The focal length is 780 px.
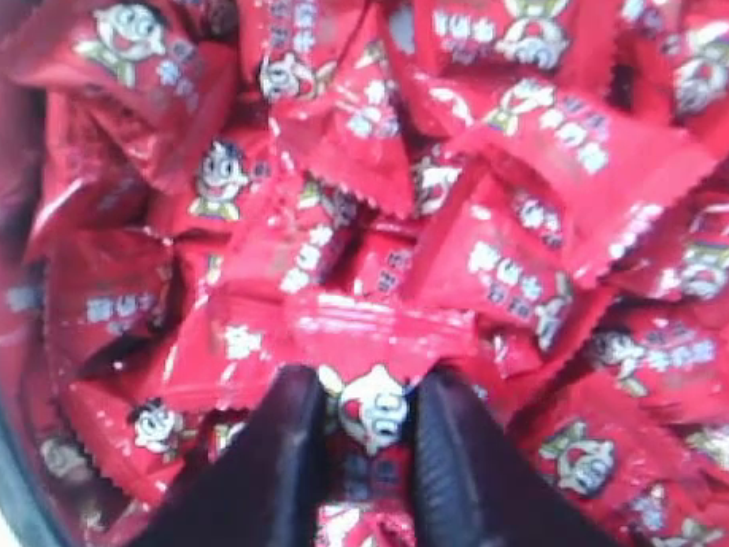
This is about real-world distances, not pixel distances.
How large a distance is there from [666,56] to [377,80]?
0.05 metres

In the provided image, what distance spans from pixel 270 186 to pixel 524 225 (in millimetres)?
49

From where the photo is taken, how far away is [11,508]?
15.0cm

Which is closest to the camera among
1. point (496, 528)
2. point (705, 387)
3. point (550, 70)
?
point (496, 528)

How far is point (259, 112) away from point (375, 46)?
30 mm

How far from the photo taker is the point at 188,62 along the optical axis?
0.14 meters

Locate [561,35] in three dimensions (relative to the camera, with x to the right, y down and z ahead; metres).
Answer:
(0.034, -0.041, 0.133)

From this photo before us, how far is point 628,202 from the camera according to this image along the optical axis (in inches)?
5.12

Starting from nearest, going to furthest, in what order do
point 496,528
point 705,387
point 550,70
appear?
point 496,528, point 550,70, point 705,387

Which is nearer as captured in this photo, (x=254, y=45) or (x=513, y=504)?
(x=513, y=504)

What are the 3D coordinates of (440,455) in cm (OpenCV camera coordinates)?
(0.9, 2.1, 9.2)

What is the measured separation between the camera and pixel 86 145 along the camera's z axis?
145 mm

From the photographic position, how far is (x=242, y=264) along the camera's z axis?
146 mm

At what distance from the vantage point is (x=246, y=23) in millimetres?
145

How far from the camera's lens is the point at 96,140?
0.14 metres

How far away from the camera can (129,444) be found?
0.541 feet

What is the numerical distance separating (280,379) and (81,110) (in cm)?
6.8

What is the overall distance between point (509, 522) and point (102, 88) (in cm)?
9.7

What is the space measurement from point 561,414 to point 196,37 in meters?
0.10

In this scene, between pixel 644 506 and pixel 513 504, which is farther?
pixel 644 506

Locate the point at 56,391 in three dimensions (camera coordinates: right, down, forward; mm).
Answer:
(-61, 23, 158)

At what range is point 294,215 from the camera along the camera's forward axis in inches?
5.76

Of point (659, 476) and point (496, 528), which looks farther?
point (659, 476)
